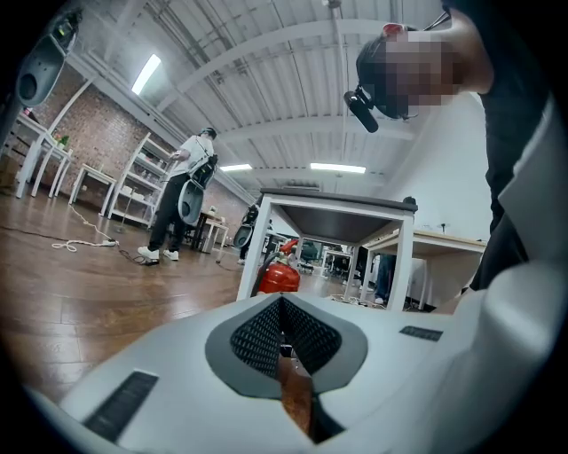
Input: In this photo, does the spot at (335, 113) lie less than 100 centimetres from the point the shot was taken from?
Output: no
Input: Can you see the extinguisher?
Output: yes
Input: Give me the range from the camera to the spot at (261, 168).
Output: 450 centimetres
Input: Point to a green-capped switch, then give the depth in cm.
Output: green-capped switch not visible
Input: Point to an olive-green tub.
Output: no olive-green tub visible
